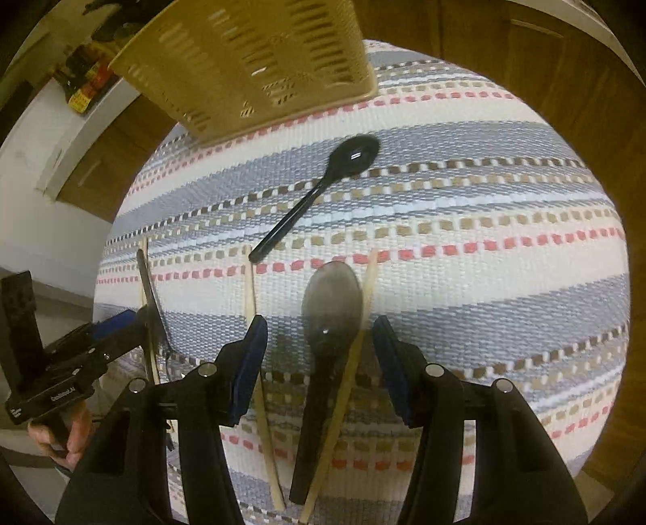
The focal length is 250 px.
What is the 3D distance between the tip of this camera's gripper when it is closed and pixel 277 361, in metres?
0.038

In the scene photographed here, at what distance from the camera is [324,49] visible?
0.403 feet

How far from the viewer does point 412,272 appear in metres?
0.130

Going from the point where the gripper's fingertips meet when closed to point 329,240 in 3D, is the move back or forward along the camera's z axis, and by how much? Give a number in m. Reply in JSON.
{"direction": "forward", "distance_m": 0.021}

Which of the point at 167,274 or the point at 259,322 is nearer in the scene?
the point at 259,322

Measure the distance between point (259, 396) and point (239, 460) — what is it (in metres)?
0.061

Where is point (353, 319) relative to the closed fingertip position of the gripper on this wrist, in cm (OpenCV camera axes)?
(1.6, -0.6, 0.4)

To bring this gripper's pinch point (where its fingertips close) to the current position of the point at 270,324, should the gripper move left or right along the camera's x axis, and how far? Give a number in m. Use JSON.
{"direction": "left", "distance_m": 0.033}

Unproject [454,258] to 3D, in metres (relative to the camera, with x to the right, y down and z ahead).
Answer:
(0.073, -0.003, 0.124)

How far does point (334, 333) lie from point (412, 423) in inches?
2.96

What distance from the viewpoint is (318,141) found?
17.1 cm

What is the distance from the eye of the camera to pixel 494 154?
12.5 centimetres

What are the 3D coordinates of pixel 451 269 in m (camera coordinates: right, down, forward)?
(0.071, 0.004, 0.123)

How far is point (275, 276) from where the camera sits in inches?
6.14

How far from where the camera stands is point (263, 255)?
16.1 centimetres

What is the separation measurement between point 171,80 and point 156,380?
25.5cm

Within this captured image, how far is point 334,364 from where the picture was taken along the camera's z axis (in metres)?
0.130

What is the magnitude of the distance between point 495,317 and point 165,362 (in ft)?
0.801

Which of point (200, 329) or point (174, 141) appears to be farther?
point (174, 141)

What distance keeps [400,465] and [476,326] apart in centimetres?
9.0

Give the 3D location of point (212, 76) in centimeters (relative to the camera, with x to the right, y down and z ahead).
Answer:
(-8.1, -13.8, 13.1)

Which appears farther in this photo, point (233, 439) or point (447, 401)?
point (233, 439)

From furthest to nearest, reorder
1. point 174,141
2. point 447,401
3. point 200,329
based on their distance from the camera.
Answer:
point 174,141 → point 200,329 → point 447,401

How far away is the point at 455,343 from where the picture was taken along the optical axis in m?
0.113

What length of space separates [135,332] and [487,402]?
0.239 meters

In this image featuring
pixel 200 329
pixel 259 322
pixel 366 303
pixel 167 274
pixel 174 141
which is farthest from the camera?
pixel 174 141

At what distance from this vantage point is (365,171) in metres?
0.153
